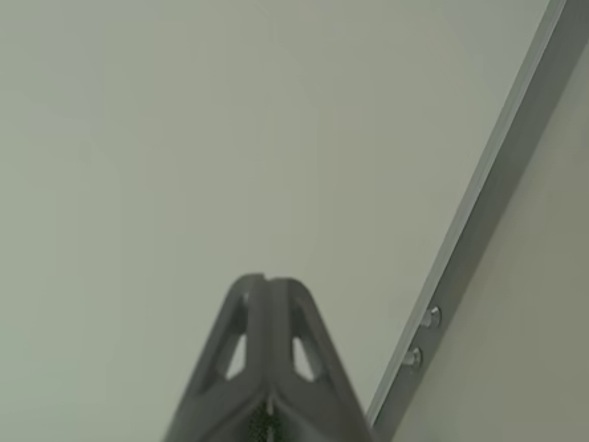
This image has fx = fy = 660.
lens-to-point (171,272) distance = 87.3 centimetres
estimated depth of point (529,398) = 80.4 centimetres
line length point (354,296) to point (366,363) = 13.1 centimetres
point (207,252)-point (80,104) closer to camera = point (80,104)
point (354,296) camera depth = 93.8 centimetres
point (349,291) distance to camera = 93.1 centimetres
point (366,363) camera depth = 100.4 centimetres
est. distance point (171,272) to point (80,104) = 25.9 centimetres
